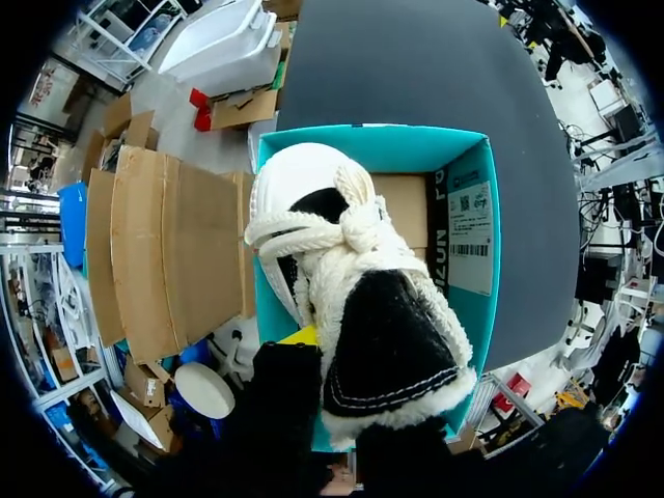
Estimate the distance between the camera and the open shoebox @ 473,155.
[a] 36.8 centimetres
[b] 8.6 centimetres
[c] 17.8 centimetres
[c]
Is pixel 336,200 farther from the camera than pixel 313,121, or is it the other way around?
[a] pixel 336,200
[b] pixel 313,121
[b]
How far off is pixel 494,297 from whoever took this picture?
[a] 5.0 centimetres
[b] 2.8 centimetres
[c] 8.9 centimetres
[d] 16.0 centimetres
[d]
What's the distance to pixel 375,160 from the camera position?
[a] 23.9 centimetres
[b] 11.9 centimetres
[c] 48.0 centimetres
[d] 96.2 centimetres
[a]
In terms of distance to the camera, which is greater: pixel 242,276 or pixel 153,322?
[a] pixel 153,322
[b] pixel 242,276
[b]
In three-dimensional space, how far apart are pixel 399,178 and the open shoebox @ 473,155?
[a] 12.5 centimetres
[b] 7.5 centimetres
[a]
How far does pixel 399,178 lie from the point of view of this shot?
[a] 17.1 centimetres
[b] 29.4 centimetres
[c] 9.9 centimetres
[b]
